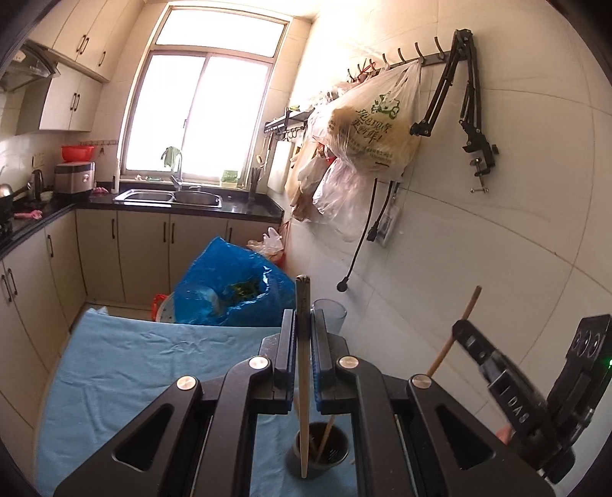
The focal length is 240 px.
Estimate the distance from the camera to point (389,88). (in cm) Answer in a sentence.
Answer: It's about 43.2 cm away.
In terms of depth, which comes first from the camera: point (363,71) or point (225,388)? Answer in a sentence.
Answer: That's point (225,388).
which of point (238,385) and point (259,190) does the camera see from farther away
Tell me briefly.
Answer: Probably point (259,190).
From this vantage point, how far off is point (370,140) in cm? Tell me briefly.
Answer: About 47.0 cm from the camera.
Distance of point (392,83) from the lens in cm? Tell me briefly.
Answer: Maybe 43.5 cm.
